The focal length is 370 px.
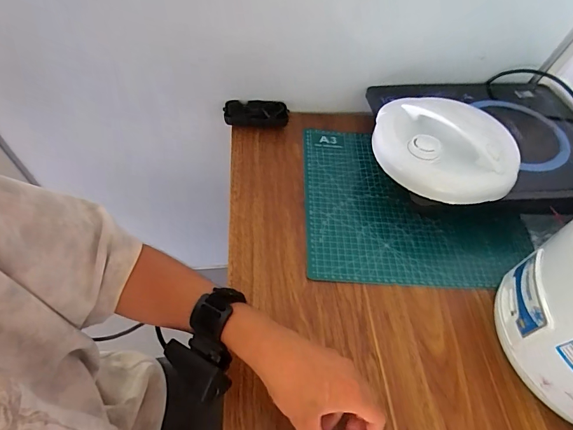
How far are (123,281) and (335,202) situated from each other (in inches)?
12.66

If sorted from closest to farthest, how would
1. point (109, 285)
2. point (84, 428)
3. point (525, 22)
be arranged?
1. point (84, 428)
2. point (109, 285)
3. point (525, 22)

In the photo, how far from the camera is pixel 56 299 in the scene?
1.034ft

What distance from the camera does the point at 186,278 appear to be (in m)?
0.368

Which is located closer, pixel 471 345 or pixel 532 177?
pixel 471 345

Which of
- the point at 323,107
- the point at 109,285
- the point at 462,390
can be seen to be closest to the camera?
the point at 109,285

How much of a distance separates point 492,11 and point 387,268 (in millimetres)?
424

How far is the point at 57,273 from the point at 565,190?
2.070ft

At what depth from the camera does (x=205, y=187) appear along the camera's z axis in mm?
800

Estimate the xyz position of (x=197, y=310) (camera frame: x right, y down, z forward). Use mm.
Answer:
(-83, 90, 342)

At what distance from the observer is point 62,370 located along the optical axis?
14.43 inches

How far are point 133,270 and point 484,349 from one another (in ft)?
1.361

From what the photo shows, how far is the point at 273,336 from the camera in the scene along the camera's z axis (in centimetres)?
32.3

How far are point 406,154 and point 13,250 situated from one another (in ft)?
1.482

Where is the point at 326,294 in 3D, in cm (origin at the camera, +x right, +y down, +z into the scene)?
(5.1, 10.1, 46.8)

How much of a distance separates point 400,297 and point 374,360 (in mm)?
91

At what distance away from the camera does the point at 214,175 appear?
77.6 centimetres

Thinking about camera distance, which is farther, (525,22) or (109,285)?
(525,22)

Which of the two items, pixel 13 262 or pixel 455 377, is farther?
pixel 455 377

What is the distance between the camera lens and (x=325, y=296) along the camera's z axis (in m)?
0.466

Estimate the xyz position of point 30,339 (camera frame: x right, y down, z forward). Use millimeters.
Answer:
(-210, 102, 300)

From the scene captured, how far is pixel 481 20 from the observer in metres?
0.565

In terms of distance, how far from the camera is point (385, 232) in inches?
21.15
